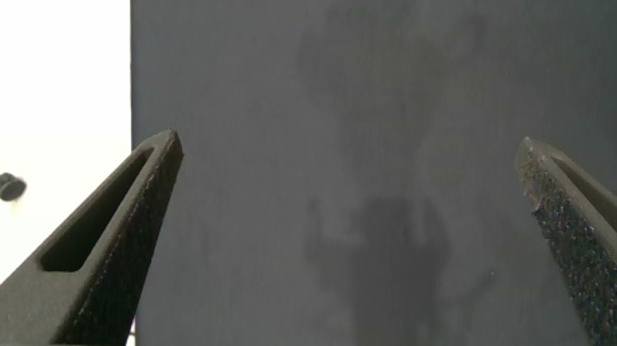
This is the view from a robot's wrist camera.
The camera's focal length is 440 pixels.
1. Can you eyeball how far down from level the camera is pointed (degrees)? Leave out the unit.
80
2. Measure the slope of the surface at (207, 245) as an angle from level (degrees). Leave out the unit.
0
